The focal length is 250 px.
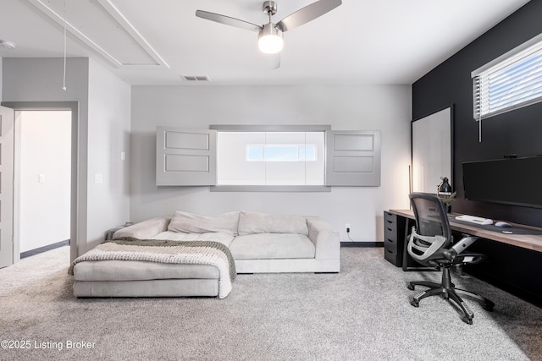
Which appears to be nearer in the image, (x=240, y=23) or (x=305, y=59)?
(x=240, y=23)

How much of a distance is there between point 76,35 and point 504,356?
4.54m

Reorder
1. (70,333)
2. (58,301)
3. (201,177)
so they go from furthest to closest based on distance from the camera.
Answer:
(201,177) > (58,301) > (70,333)

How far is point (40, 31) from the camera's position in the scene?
2.58 meters

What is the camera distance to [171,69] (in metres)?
3.52

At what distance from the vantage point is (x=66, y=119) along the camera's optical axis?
4172 millimetres

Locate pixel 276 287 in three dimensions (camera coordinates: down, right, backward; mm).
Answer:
(1102, 56, -2555)

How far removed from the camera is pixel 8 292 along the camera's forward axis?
243 centimetres

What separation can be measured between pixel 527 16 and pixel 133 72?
14.7 ft

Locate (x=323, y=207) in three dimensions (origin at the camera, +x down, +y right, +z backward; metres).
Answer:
(0.44, 0.85, -4.08)

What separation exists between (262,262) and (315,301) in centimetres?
83

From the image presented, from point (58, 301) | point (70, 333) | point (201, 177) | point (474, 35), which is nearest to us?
point (70, 333)

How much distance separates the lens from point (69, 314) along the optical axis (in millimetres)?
2043

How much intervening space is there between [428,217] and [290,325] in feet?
4.94

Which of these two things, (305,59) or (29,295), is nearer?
(29,295)

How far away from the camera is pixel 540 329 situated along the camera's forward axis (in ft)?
6.02

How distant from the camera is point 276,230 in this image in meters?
3.42

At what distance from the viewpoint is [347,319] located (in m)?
1.97

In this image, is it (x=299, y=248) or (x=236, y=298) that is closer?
(x=236, y=298)

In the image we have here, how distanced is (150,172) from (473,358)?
4.33 meters

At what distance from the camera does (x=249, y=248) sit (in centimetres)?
296

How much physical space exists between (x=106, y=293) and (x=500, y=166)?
3.81 m

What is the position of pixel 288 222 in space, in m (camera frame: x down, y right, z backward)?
(0.59, 0.24, -3.48)
